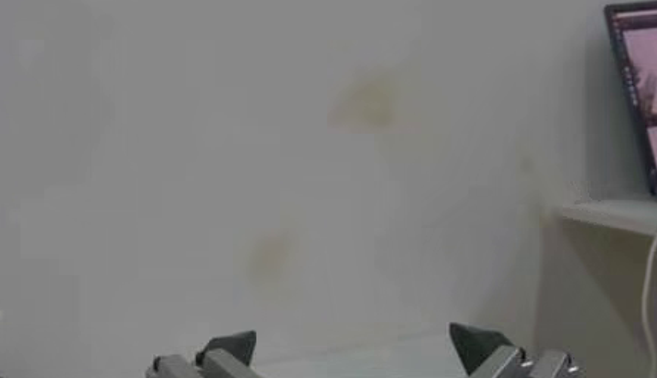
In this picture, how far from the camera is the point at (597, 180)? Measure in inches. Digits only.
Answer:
27.0
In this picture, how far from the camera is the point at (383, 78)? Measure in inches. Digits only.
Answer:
25.1
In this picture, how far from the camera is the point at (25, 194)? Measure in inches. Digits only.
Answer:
22.7
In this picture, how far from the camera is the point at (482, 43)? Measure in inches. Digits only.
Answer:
25.8
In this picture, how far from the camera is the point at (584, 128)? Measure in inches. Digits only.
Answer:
26.8
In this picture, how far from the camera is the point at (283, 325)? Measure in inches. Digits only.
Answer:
24.8
